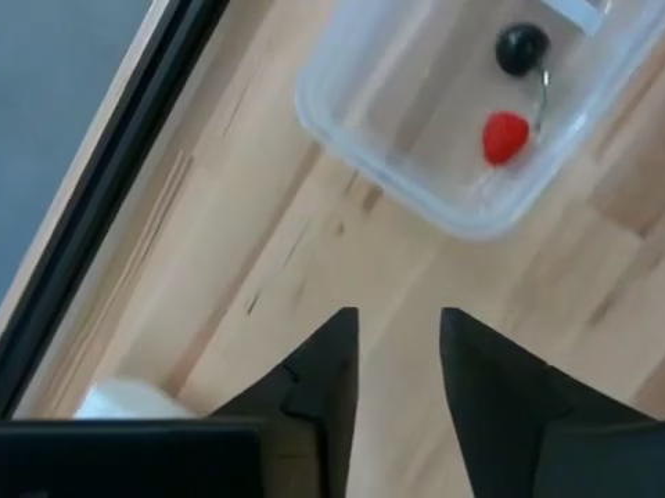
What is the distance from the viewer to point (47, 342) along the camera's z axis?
0.31 meters

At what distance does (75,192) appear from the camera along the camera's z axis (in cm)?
28.3

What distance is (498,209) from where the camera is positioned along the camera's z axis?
0.799 feet

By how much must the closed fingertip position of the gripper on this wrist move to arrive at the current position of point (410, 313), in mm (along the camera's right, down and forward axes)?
(27, 17, 148)

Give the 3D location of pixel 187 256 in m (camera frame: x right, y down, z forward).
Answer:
(-0.089, 0.005, 0.285)

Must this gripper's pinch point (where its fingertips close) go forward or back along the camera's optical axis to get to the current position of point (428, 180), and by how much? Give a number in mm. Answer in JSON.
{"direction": "forward", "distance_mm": 143}

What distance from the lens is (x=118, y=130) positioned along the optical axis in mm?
276

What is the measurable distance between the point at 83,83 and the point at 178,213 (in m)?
1.26

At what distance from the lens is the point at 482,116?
0.24 meters

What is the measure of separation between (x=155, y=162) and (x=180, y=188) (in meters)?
0.02

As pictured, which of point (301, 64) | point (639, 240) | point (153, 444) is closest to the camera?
point (153, 444)

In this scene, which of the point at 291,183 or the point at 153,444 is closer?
the point at 153,444

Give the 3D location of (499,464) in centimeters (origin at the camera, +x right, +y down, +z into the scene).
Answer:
(2.7, 3.5, 7.1)

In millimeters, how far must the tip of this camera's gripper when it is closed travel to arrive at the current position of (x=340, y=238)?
158

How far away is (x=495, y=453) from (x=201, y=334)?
0.783 ft

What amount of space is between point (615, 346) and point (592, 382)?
2.4cm

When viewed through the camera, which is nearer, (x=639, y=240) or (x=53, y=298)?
(x=639, y=240)

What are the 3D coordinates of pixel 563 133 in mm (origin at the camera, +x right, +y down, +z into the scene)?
(126, -63, 235)

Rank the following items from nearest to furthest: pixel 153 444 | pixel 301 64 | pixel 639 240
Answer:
pixel 153 444 → pixel 639 240 → pixel 301 64

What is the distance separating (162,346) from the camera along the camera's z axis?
11.42 inches

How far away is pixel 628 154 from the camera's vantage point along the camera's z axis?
0.23 metres

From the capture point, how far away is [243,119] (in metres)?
0.27

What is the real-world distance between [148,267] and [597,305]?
26.6 centimetres

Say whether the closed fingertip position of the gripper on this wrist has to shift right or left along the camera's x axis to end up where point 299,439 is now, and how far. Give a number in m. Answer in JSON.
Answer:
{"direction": "left", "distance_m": 0.022}

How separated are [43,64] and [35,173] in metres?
0.31

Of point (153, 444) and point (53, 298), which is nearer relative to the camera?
point (153, 444)

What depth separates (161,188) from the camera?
287 mm
